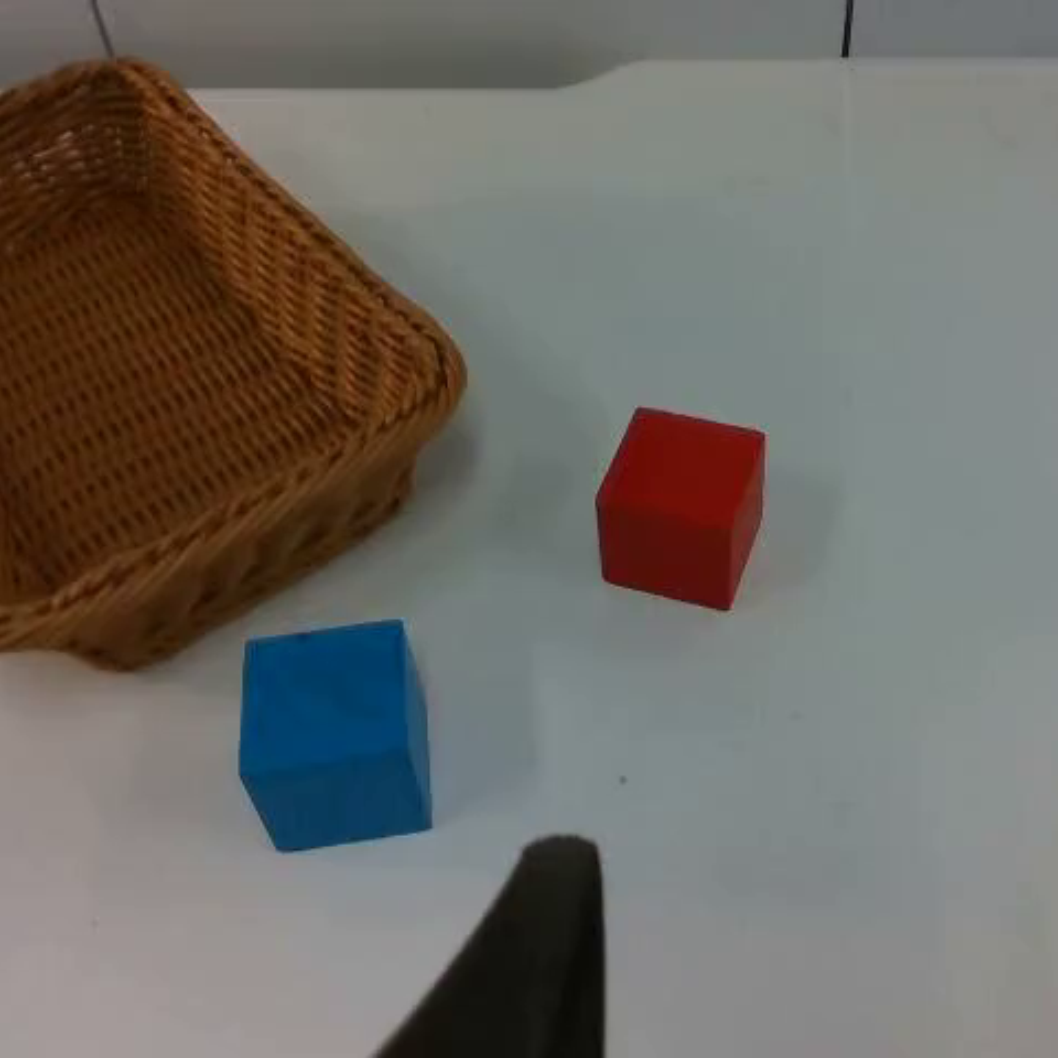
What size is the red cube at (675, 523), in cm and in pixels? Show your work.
Actual span: about 6.5 cm
Edge pixels: (659, 594), (700, 420)
Apparent span = sqrt((700 - 659)^2 + (594 - 420)^2) = 179 px
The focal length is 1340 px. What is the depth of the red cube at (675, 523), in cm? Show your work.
Depth = focal length * actual span / apparent span = 1340 * 6.5 / 179 = 48.7 cm
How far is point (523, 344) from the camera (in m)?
0.589
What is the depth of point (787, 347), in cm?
58.6
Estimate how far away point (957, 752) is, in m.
0.454
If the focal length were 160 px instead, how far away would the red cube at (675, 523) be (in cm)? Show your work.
Depth = focal length * actual span / apparent span = 160 * 6.5 / 179 = 5.8 cm
